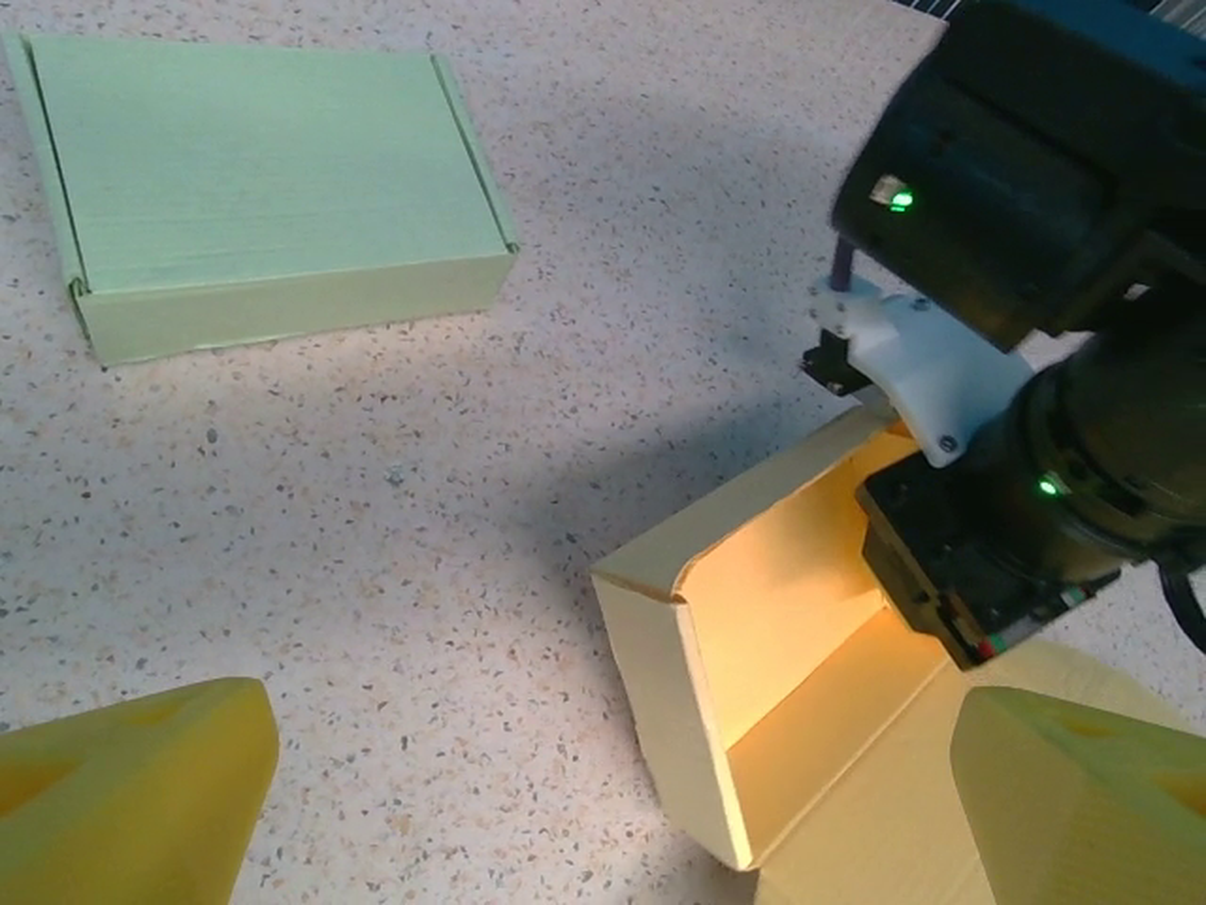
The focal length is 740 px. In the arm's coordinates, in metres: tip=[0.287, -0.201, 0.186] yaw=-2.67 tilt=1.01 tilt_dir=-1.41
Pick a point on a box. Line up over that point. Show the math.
Box: at (245, 193)
Where the gripper would land: (383, 775)
Gap right in the image ≈ -0.079 m
Gap up in the image ≈ 0.180 m
Image right, in the arm's axes = (cos(yaw), sin(yaw)) = (cos(-2.67), sin(-2.67)) = (-0.891, -0.454)
Image up, in the arm's axes = (-sin(yaw), cos(yaw)) = (0.454, -0.891)
Move = gap right × image right + gap up × image up = -0.079 × (-0.891, -0.454) + 0.180 × (0.454, -0.891) = (0.152, -0.125) m
Goal = tip + move = (0.287, -0.201) + (0.152, -0.125) = (0.439, -0.326) m
Distance to move = √(0.152² + (-0.125)²) = 0.197 m
Lined up before moving (within 0.02 m)? 0.197 ≥ 0.02, so no
